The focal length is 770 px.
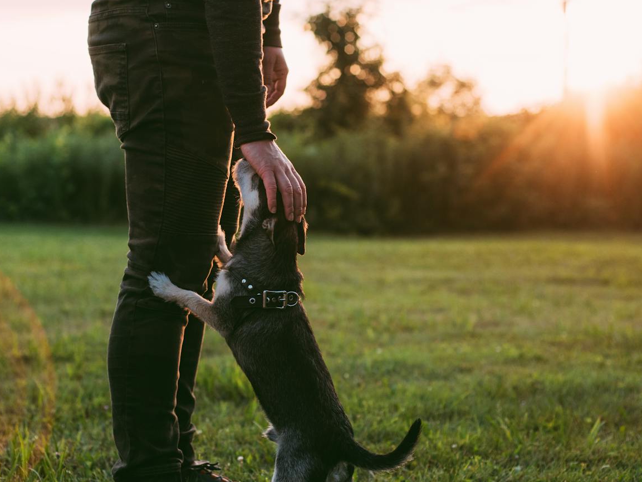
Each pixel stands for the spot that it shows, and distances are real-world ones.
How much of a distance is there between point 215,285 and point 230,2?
92 cm

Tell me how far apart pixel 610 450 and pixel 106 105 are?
245 centimetres

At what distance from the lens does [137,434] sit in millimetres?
2408

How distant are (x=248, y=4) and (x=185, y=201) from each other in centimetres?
63

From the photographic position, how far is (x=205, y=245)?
2.51 m

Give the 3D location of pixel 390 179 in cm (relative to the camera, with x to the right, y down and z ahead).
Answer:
(155, -140, 1764)

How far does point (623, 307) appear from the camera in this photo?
7.36 metres

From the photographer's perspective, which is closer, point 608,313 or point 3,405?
point 3,405

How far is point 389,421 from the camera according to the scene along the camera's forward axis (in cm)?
358

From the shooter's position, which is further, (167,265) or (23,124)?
(23,124)

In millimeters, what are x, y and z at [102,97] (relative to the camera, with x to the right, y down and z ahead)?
(-717, -471, 2467)

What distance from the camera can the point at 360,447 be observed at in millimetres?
2348

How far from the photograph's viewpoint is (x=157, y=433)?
7.97 ft

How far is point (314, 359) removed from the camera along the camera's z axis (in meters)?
2.43

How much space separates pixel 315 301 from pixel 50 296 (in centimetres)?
247

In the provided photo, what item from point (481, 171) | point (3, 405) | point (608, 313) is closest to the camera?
point (3, 405)

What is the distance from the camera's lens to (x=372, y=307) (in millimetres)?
6967

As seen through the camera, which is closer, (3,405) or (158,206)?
(158,206)

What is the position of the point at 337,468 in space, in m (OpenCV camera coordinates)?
(0.05, 0.68, 2.32)

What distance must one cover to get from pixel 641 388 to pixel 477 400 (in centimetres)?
104

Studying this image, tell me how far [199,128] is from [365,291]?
231 inches

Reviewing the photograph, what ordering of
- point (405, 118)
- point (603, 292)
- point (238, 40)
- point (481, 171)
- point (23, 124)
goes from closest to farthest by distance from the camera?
point (238, 40) → point (603, 292) → point (481, 171) → point (405, 118) → point (23, 124)

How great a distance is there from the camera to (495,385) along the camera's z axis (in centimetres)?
428
